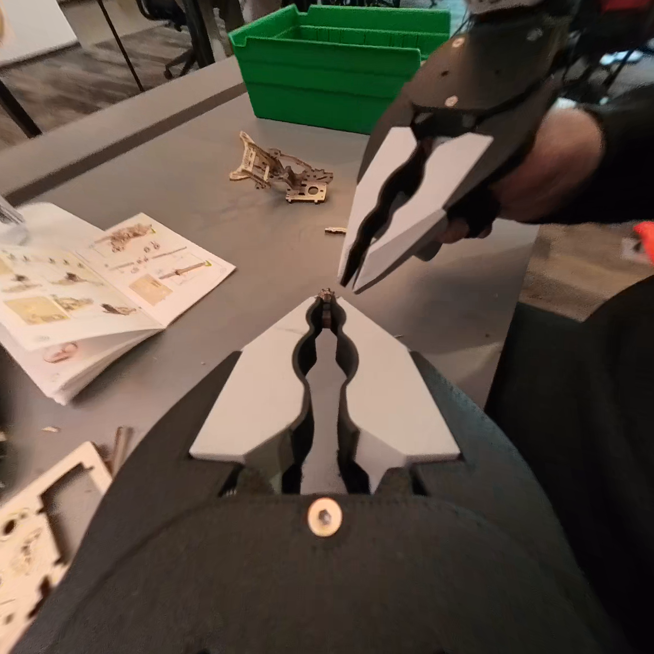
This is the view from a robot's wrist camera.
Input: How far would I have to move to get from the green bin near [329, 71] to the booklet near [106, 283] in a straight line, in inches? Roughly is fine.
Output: 16
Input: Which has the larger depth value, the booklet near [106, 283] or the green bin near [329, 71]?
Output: green bin
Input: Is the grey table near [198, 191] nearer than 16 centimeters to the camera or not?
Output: No.
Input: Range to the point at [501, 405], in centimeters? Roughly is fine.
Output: 20
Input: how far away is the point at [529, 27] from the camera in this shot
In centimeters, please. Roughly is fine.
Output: 14
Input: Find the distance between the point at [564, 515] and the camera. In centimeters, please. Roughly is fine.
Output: 15
